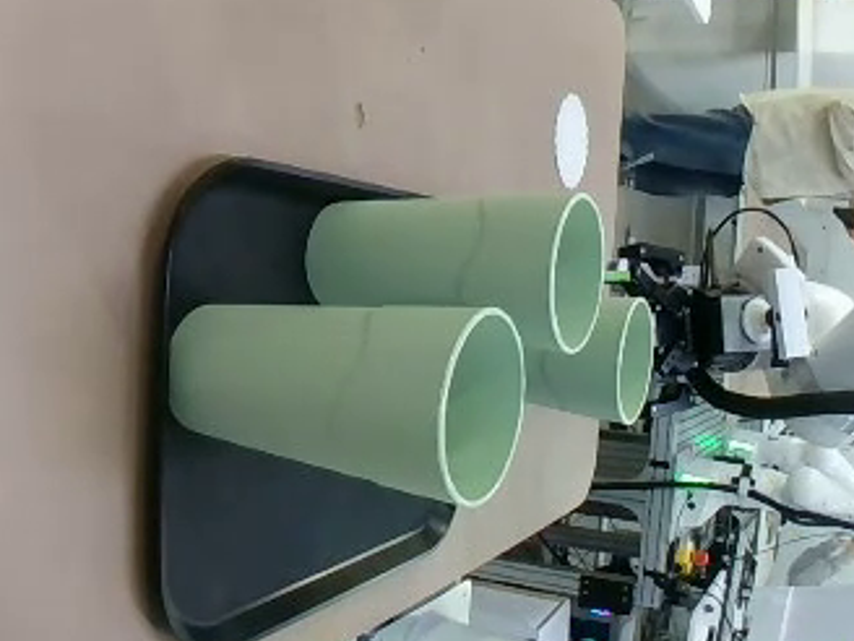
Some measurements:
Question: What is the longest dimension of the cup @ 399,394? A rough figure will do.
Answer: I'd put the cup @ 399,394 at 17 cm.

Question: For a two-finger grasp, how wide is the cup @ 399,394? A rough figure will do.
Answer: About 7 cm across.

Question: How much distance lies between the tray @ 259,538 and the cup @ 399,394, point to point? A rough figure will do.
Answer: Roughly 20 cm in a straight line.

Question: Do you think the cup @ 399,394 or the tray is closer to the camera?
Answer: The cup is closer to the camera.

